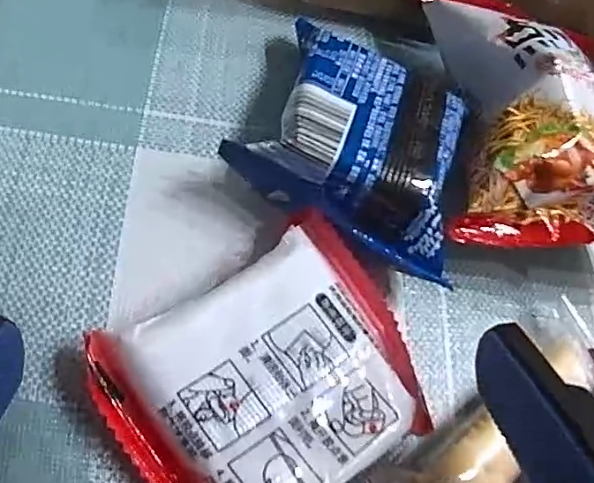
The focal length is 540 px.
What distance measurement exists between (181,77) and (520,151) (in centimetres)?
10.4

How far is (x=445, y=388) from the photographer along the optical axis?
5.59 inches

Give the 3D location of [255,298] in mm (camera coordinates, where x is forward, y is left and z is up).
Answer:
(111, 8, -12)

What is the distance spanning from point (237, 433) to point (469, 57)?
0.132 m

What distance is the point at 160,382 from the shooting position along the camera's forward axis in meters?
0.100

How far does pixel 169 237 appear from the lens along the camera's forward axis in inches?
5.47

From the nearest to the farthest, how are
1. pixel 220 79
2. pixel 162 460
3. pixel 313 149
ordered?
pixel 162 460 < pixel 313 149 < pixel 220 79

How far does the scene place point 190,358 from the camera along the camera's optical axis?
0.103 m

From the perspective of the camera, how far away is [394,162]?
132mm

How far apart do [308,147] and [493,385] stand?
6.9cm

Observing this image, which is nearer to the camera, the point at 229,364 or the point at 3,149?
the point at 229,364

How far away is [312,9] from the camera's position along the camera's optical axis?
19.1 cm

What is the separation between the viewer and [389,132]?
13.7cm

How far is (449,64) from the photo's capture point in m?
0.172

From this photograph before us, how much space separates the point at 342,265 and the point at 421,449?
0.052 m

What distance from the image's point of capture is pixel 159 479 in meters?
0.101

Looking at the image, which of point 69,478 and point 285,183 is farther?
point 285,183

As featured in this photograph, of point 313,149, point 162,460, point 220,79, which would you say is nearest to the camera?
point 162,460

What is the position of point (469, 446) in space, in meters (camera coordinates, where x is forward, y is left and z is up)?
(0.122, -0.042, -0.051)

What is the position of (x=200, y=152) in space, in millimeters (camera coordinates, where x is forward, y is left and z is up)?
(152, 28, 25)

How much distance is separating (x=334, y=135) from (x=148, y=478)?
0.089m

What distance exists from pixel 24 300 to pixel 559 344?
0.146m

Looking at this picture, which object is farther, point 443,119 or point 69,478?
point 443,119
